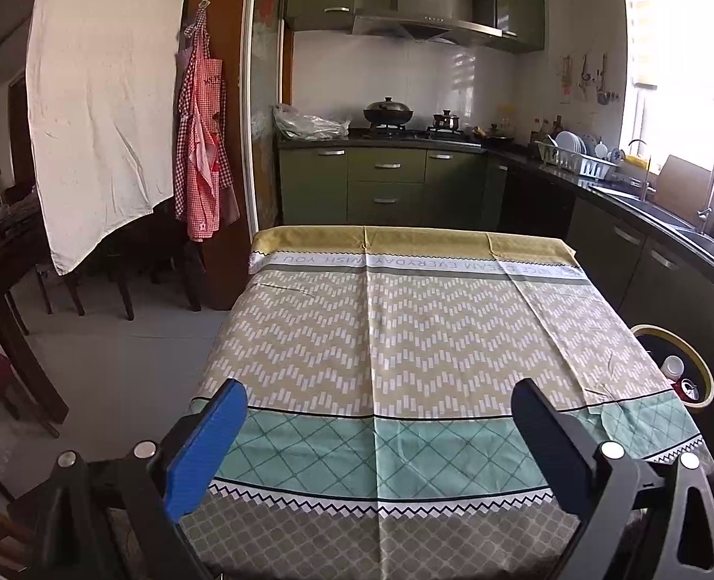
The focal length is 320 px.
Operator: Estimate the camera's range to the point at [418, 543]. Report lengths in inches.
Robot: 6.9 inches.
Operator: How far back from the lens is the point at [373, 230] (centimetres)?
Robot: 60.1 centimetres.
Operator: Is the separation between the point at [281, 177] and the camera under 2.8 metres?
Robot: Yep.
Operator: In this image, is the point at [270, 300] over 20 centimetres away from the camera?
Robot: Yep.
